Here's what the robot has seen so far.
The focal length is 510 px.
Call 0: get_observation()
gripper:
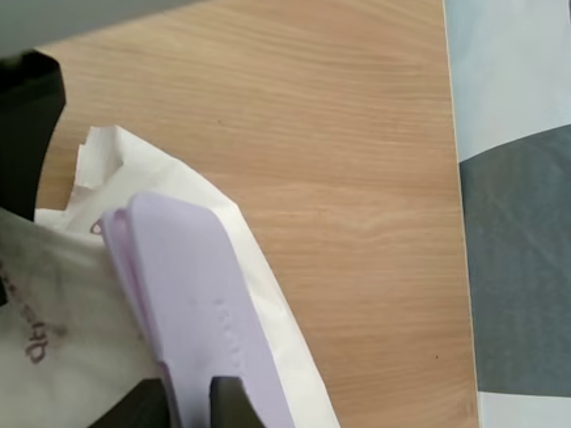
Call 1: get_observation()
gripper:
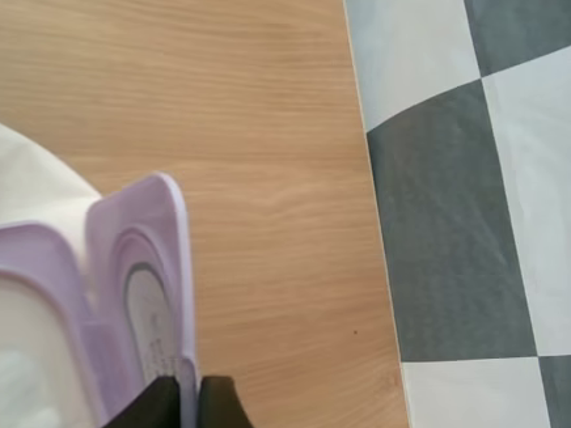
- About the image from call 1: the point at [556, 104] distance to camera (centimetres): 27
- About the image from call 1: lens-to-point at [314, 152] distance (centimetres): 31
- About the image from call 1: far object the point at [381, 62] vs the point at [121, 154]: point at [381, 62]
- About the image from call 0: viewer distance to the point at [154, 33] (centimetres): 25
